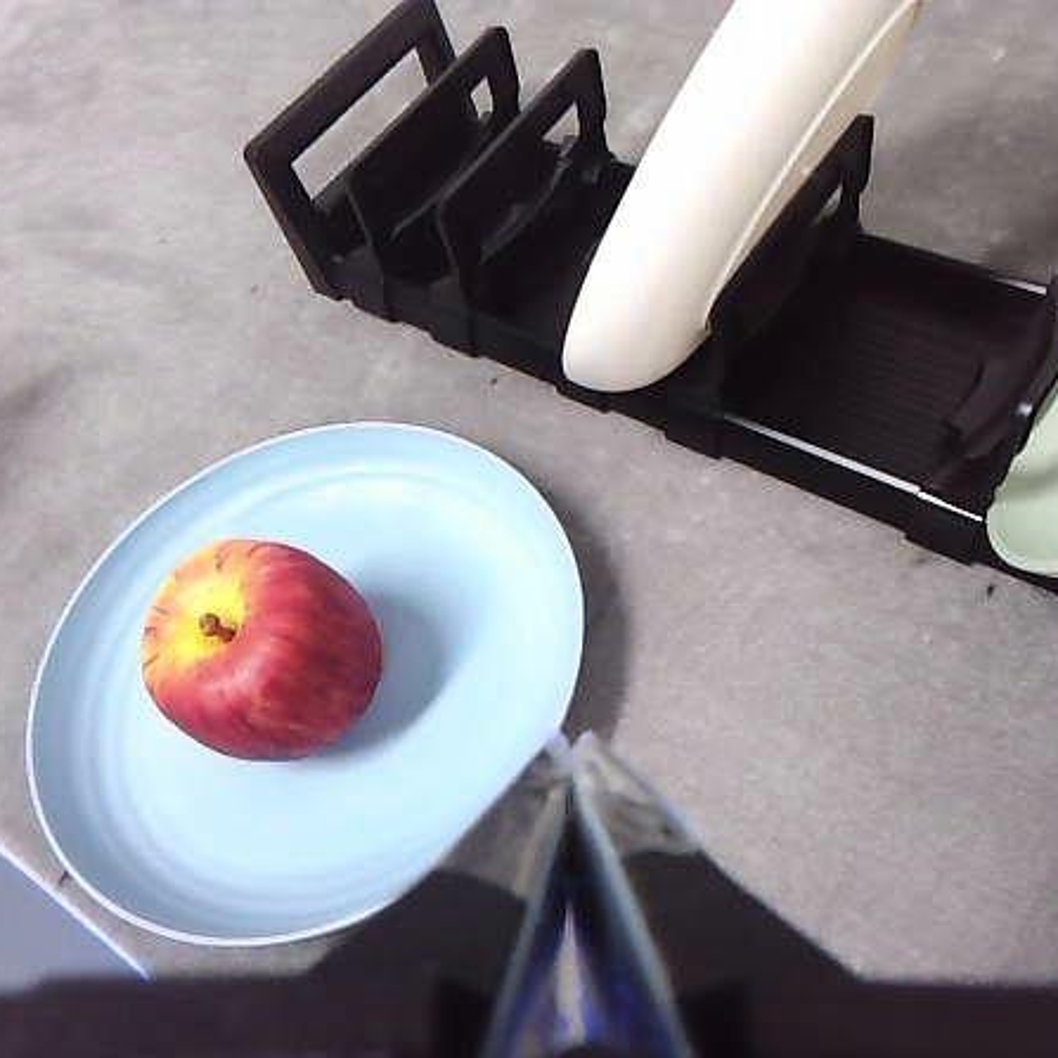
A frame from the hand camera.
width across the apple at (261,644)	3.0 in
line length the blue plate at (204,846) to the apple at (261,644)	3.3 in
